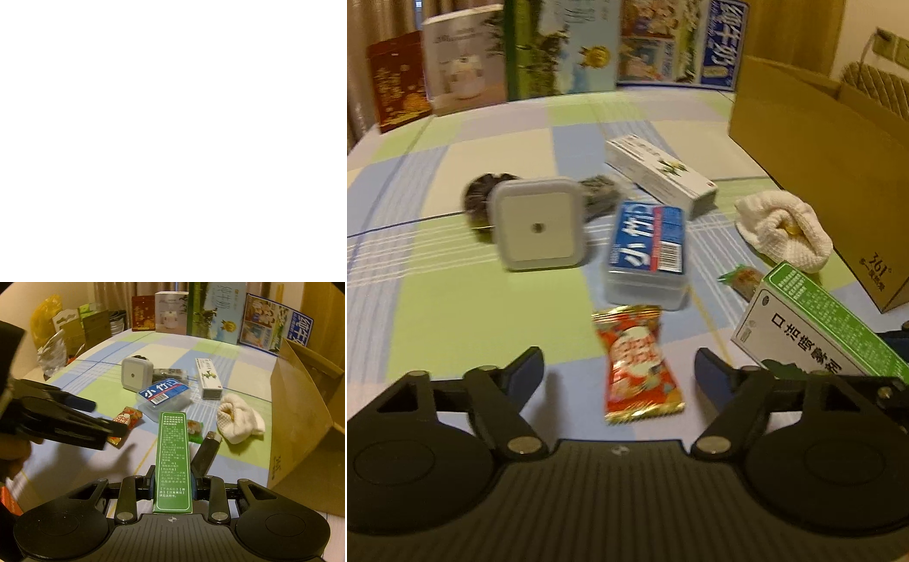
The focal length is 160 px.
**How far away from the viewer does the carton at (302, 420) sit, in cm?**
Approximately 13.0 centimeters.

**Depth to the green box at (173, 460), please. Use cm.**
Close to 12.4 centimeters.

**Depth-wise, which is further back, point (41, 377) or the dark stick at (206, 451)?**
That would be point (41, 377).

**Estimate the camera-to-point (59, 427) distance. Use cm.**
Estimated at 10.5 centimeters.

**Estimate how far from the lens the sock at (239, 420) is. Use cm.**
It's about 19.3 centimeters away.

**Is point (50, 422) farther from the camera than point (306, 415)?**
no

